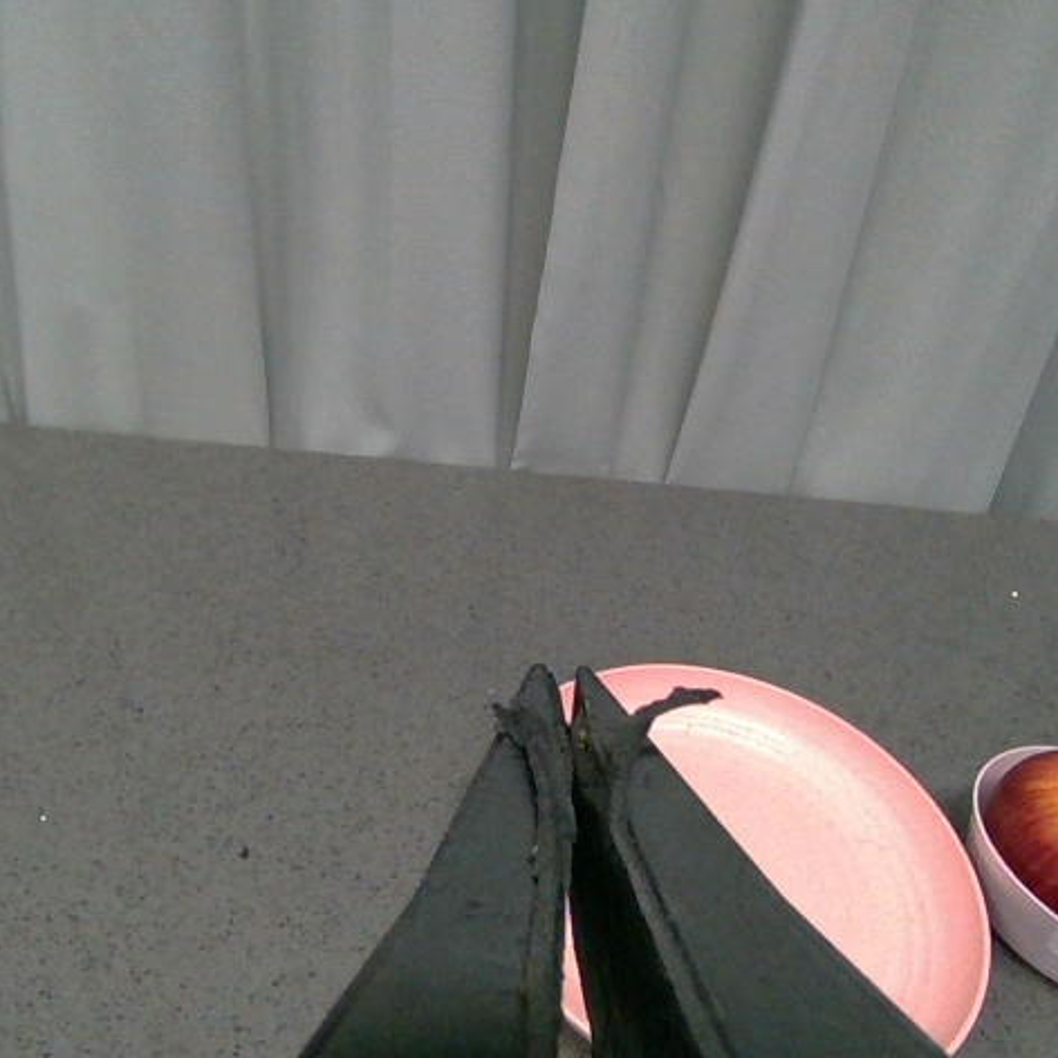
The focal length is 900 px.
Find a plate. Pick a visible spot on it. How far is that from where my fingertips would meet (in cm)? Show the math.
Where the fingertips would meet: at (556, 695), depth ≈ 10.2 cm
Plate: at (828, 812), depth ≈ 44.9 cm
Forward = object depth − fingertip depth = 44.9 − 10.2 = 34.7 cm
Right of the fingertips ≈ 17.3 cm
Down from the fingertips ≈ 12.3 cm
Total distance = √(forward² + right² + down²) = √(34.7² + 17.3² + 12.3²) = 40.7 cm
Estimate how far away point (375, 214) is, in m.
0.643
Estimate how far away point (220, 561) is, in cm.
61.3
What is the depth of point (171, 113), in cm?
61.3
